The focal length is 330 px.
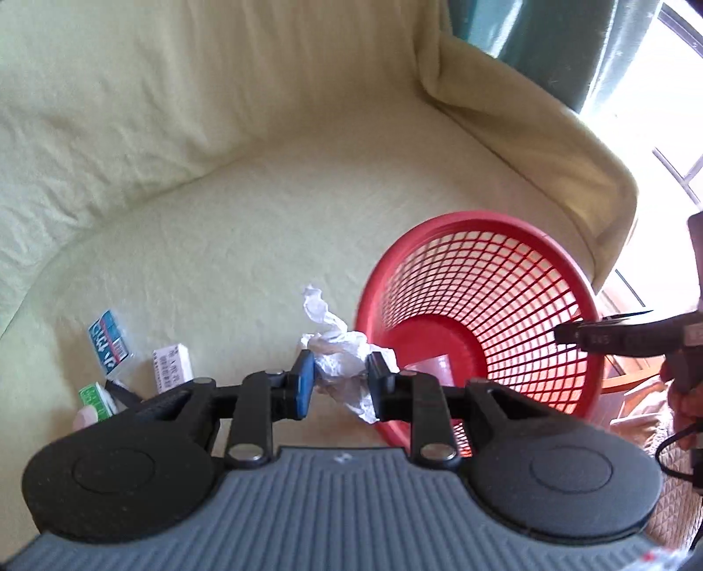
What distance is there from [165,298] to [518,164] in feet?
2.195

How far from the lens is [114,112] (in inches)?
11.03

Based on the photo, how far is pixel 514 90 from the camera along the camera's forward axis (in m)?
0.484

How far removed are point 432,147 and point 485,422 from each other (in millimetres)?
593

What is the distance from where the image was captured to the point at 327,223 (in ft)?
1.534

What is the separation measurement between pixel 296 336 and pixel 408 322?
136 mm

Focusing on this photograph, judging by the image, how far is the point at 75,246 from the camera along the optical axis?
1.382 feet

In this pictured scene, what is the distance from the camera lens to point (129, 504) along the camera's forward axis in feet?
0.127

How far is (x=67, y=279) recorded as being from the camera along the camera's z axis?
1.348 feet

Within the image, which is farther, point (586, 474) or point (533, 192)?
point (533, 192)

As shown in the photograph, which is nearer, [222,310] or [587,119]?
[222,310]

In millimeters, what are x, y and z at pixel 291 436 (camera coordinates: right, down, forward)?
(-56, 174, 335)

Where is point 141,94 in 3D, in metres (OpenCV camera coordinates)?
(-0.239, -0.222, 0.292)

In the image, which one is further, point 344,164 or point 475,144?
point 475,144

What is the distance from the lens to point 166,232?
44.6 cm

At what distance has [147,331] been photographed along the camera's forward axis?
1.235ft

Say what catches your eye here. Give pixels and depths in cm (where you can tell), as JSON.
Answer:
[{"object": "crumpled white paper wad", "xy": [338, 352], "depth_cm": 13.7}, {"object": "white box", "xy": [172, 374], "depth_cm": 32.9}, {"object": "green box", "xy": [95, 395], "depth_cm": 29.1}, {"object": "blue packet", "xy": [108, 345], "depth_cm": 33.6}, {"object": "red mesh basket", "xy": [479, 316]}, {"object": "pale green sofa seat", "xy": [220, 246], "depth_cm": 43.8}]

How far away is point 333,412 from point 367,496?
32.2 centimetres
